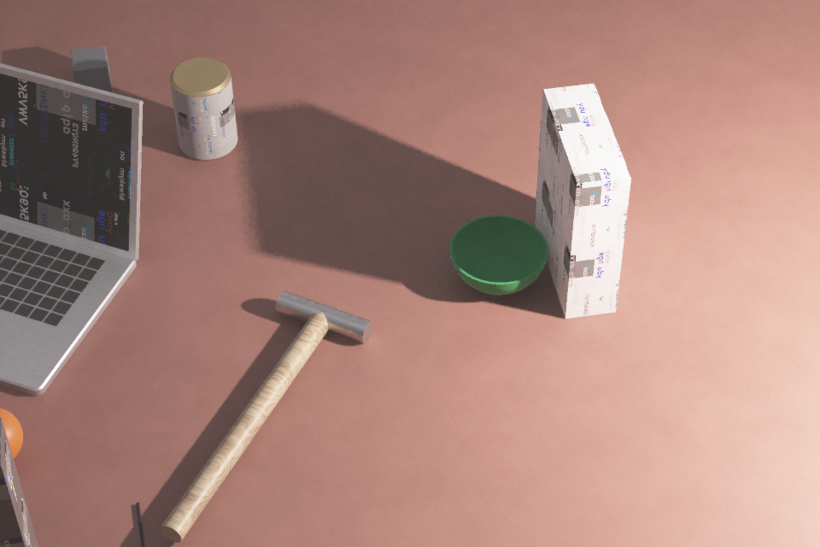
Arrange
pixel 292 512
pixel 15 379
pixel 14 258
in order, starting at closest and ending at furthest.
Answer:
pixel 292 512 → pixel 15 379 → pixel 14 258

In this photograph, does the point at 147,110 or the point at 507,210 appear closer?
the point at 507,210

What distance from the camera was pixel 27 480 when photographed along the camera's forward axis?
1.73m

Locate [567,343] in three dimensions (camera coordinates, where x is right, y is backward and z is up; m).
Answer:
(0.176, -1.857, -0.078)

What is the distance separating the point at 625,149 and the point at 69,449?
2.581 ft

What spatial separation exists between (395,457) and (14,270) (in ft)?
1.69

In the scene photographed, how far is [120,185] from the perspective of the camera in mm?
1899

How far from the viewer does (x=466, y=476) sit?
1.73m

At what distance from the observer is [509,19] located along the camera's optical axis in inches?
89.62

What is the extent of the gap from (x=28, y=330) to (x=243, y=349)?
242mm

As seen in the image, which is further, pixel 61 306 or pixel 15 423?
pixel 61 306

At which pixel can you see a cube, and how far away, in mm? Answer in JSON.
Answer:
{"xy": [91, 67], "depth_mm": 2138}

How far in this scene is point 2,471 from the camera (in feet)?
4.56

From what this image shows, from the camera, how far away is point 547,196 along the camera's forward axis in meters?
1.89

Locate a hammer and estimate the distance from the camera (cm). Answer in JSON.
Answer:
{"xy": [264, 402], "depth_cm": 176.9}

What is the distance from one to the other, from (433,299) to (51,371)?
434 mm

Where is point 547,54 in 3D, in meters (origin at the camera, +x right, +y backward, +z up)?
(0.184, -2.221, 0.292)

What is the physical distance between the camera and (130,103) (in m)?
1.85

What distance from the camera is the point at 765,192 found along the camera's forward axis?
2.03m
